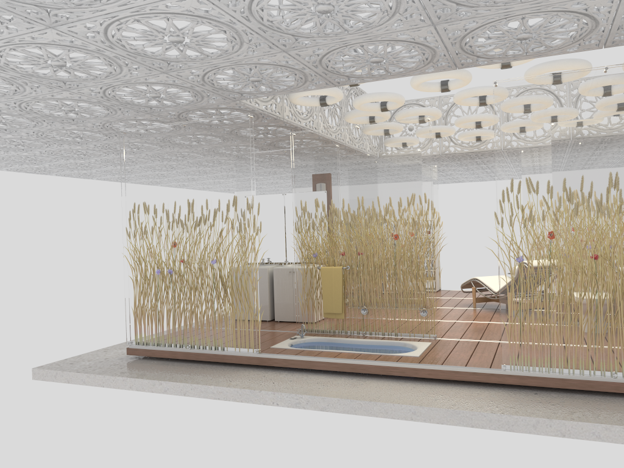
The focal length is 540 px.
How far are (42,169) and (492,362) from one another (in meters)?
9.99

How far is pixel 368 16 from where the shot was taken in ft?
17.7

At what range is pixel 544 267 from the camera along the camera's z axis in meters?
4.70

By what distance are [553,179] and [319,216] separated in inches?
118

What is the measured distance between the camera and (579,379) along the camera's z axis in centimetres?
463

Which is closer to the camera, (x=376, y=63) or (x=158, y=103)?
(x=376, y=63)

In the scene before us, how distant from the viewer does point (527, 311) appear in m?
4.77

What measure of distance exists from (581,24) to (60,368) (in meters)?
6.17

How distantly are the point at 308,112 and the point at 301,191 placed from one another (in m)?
1.60

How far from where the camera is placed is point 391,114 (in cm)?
1165

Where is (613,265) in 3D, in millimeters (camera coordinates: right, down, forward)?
(2508, 266, 4497)

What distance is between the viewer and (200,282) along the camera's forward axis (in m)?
6.11

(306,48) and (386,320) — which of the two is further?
(386,320)

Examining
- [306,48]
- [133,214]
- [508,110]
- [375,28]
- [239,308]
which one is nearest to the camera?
[375,28]

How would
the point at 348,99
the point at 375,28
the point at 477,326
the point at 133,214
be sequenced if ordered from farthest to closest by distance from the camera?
1. the point at 348,99
2. the point at 477,326
3. the point at 133,214
4. the point at 375,28

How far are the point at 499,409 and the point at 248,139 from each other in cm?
360

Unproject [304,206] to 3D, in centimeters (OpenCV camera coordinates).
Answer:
(-10, -35, 696)

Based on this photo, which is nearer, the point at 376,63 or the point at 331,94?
the point at 376,63

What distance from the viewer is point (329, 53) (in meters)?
4.51

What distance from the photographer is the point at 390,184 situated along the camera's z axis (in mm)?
6510

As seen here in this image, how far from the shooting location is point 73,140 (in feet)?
26.6

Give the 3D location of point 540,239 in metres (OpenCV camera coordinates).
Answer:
(2.00, 0.05, 4.71)

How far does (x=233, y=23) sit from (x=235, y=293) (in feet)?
9.89
